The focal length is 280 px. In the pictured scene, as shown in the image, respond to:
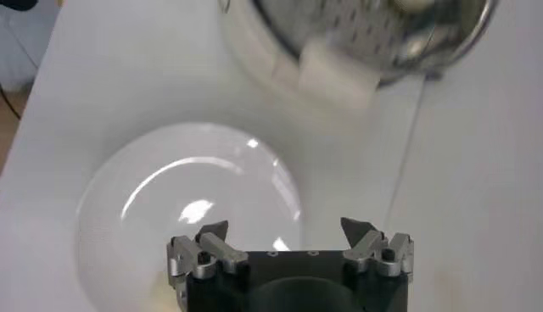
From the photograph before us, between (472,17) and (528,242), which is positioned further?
(528,242)

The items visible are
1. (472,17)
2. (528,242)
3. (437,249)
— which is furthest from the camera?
(437,249)

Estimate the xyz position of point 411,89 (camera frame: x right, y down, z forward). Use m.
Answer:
(0.272, -0.142, 0.551)

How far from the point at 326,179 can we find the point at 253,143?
0.520 ft

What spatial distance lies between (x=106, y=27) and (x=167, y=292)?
369 millimetres

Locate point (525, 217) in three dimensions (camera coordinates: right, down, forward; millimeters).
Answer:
(334, 74, 366)

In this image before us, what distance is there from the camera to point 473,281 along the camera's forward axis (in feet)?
1.300

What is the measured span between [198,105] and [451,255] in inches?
17.71

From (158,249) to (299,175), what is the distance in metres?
0.244

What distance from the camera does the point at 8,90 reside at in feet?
2.454

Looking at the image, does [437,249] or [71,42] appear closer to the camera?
[71,42]

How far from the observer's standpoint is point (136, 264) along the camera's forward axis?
15.12 inches

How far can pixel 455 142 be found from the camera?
0.484m

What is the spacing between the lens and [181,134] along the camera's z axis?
37.8cm

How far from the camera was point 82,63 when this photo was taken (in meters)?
0.351

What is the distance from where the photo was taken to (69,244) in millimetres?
357

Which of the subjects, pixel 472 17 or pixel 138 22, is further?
pixel 138 22

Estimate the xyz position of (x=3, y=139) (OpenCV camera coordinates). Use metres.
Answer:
(-0.745, -0.060, 0.765)

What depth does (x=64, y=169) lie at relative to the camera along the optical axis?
1.149 ft

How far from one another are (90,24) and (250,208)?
329 millimetres

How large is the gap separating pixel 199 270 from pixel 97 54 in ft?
1.130

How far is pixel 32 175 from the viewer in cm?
33.9

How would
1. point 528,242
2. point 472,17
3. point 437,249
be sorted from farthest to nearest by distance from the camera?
point 437,249
point 528,242
point 472,17
